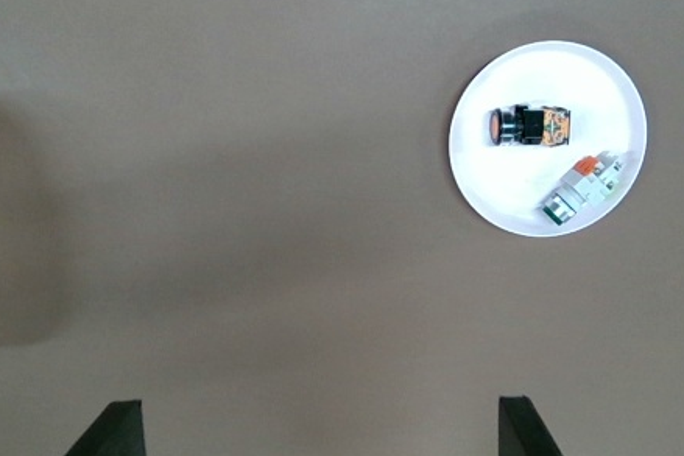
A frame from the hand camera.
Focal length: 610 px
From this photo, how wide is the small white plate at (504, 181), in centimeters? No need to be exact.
19 centimeters

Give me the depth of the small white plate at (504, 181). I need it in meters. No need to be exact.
0.58 meters

